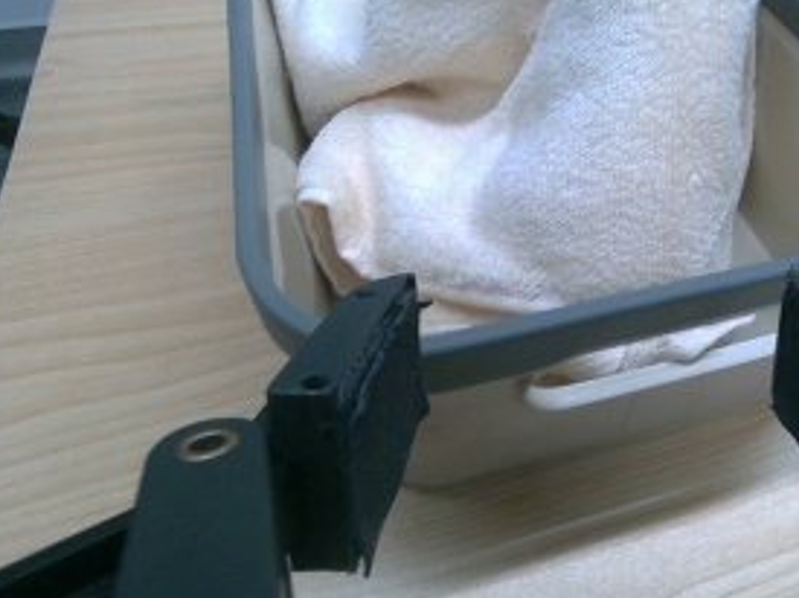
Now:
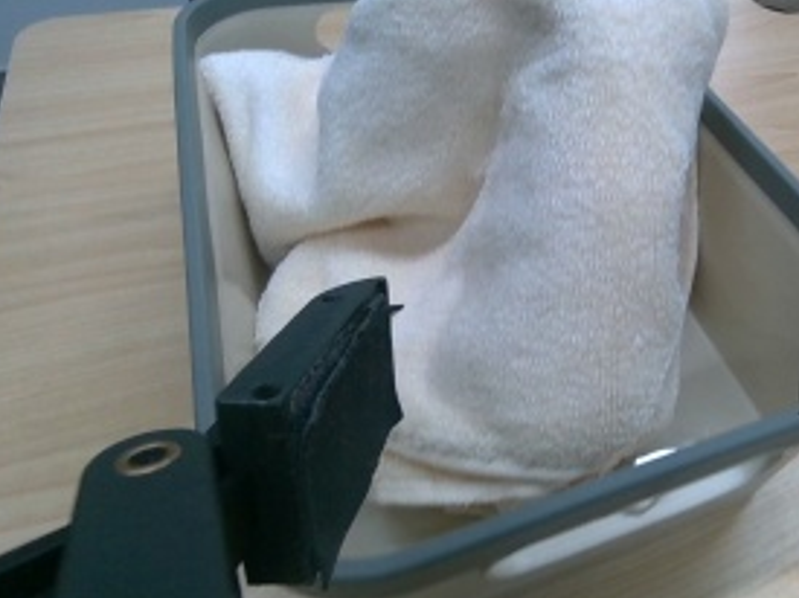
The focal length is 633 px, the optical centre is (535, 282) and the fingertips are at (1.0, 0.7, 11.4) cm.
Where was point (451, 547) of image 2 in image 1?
[498, 335]
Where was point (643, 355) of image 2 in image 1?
[698, 196]
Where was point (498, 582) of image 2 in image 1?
[538, 410]
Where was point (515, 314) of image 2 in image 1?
[567, 145]
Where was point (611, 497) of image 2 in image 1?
[658, 309]
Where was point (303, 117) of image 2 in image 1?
out of view
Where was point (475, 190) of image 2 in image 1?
[525, 48]
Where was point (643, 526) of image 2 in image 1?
[691, 376]
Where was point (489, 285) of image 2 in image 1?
[540, 123]
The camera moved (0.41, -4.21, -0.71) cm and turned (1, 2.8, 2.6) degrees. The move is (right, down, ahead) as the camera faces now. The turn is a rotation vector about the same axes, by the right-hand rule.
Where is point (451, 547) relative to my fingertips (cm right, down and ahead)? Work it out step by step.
Same point in image 1: (498, 335)
Lens distortion: small
With the camera's turn undone = (498, 335) rotated by (-1, -2.8, -2.6) degrees = (469, 349)
Disparity in y = 349 - 547 = -198 px
Pixels from centre = 349 - 282 = 67 px
Depth = (focal length * move down - pixels from centre * move ahead) / disparity = (633 * (-4.21) - 67 * (-0.71)) / (-198) = (-2664.93 - (-47.57)) / (-198) = -2617.36 / (-198) = 13.2 cm
Right of the camera = (x - centre x) * depth / focal length = (451 - 535) * 13.2 / 633 = -1.8 cm
Down from the camera = (y - centre y) * depth / focal length = (547 - 282) * 13.2 / 633 = 5.5 cm
From the fingertips = (right, down, depth) - fingertips = (-1.8, 5.5, 13.2) - (1.0, 0.7, 11.4) = (-2.8, 4.8, 1.8) cm
If I closed now, would that point be between the fingertips? no
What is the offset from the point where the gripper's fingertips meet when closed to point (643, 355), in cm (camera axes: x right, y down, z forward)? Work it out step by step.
Same point in image 1: (698, 196)
Lens distortion: small
With the camera's turn undone = (698, 196) rotated by (-1, -2.8, -2.6) degrees = (661, 202)
Disparity in y = 202 - 355 = -153 px
Pixels from centre = 202 - 282 = -80 px
Depth = (focal length * move down - pixels from centre * move ahead) / disparity = (633 * (-4.21) - (-80) * (-0.71)) / (-153) = (-2664.93 - 56.8) / (-153) = -2721.73 / (-153) = 17.8 cm
Right of the camera = (x - centre x) * depth / focal length = (643 - 535) * 17.8 / 633 = 3.0 cm
Down from the camera = (y - centre y) * depth / focal length = (355 - 282) * 17.8 / 633 = 2.1 cm
From the fingertips = (right, down, depth) - fingertips = (3.0, 2.1, 17.8) - (1.0, 0.7, 11.4) = (2.0, 1.4, 6.4) cm
If I closed now, would that point be between the fingertips? no
